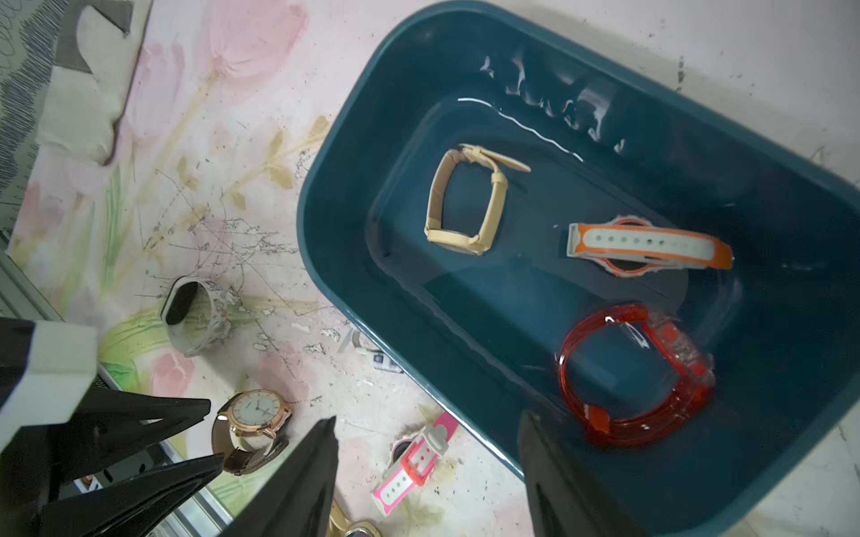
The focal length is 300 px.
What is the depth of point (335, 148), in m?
0.17
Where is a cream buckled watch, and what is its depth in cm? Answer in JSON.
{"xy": [455, 241], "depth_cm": 18.0}
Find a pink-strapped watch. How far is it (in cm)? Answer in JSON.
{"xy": [407, 474], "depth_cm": 18.3}
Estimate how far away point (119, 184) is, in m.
0.32
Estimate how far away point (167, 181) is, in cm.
30.2
